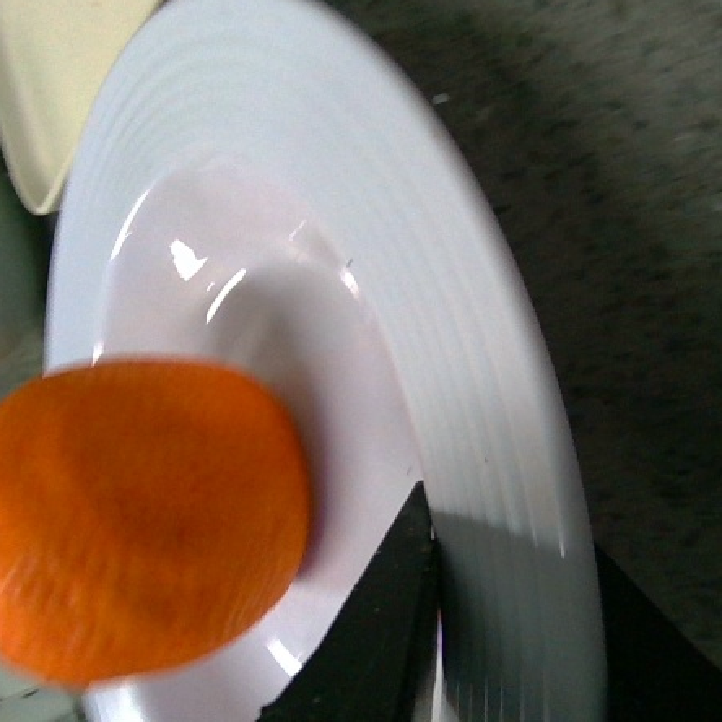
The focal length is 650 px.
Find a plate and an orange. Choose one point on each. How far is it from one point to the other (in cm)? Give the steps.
Plate: at (275, 215), depth: about 13.8 cm
Orange: at (135, 491), depth: about 12.1 cm
Gap across the image: about 6.0 cm
Depth gap = 13.8 - 12.1 = 1.7 cm
Distance = sqrt(gap across the image^2 + depth gap^2) = sqrt(6.0^2 + 1.7^2) = 6.2 cm
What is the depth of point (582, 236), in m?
0.099
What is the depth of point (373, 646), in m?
0.067
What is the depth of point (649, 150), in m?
0.089
